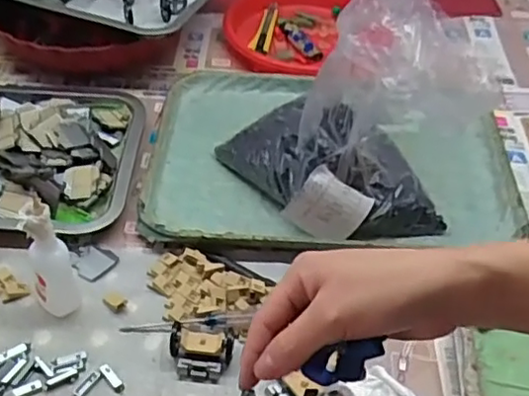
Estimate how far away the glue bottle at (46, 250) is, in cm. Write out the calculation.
Endpoints: (37, 198), (63, 317)
Actual size ≈ 9.5 cm
Size in the image = √((63 - 37)² + (317 - 198)²) = 122 px
Focal length ≈ 630 px
Distance = focal length · actual size / size in the image = 630 · 9.5 / 122 = 49.1 cm
